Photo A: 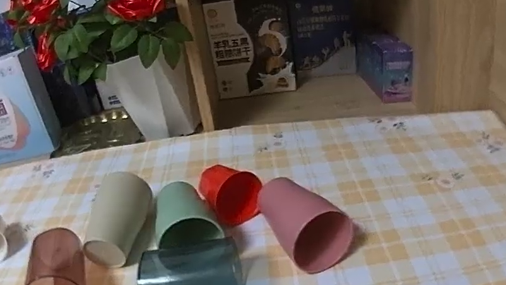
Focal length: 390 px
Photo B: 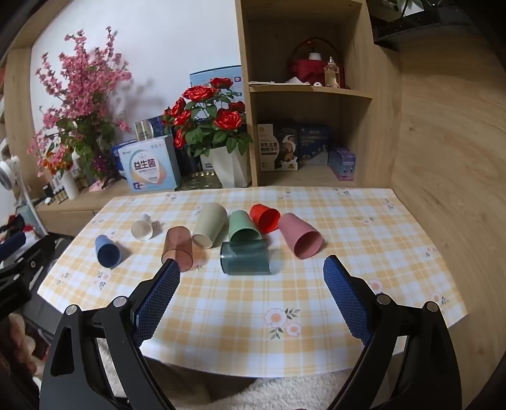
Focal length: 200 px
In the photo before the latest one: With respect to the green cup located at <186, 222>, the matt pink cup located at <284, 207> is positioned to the right in the frame.
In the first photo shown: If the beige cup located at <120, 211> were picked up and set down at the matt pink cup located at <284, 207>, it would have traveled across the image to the right.
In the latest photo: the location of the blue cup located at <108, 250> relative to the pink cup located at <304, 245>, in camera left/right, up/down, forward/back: 52 cm left, 3 cm down and 1 cm back
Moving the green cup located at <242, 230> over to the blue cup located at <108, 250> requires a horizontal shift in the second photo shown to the left.
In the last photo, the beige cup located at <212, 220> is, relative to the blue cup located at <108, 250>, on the right.
